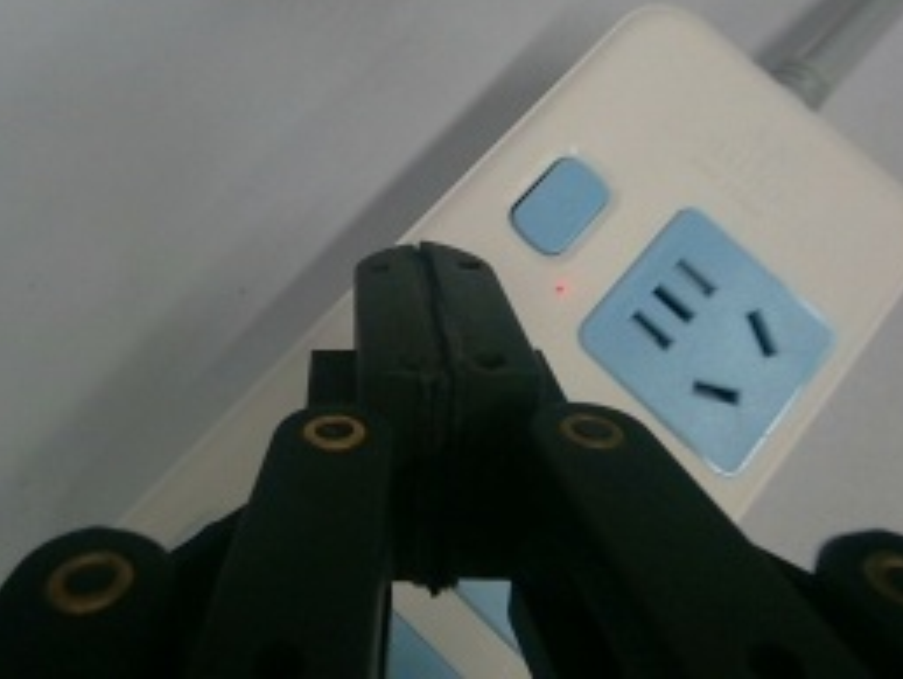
**Question:** Edge to edge, how wide is the small blue switch in cm?
**Answer:** 1.1 cm

